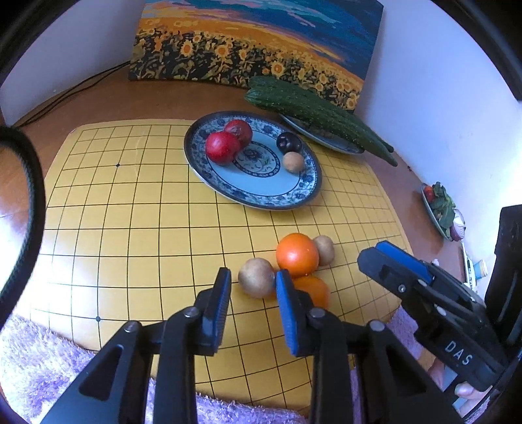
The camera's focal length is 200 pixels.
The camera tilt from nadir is 39 degrees.
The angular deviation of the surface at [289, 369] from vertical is 90 degrees.
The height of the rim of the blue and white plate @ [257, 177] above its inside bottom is 1.2 cm.
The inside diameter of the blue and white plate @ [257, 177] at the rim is 13.7 cm.
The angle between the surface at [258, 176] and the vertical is 89 degrees.
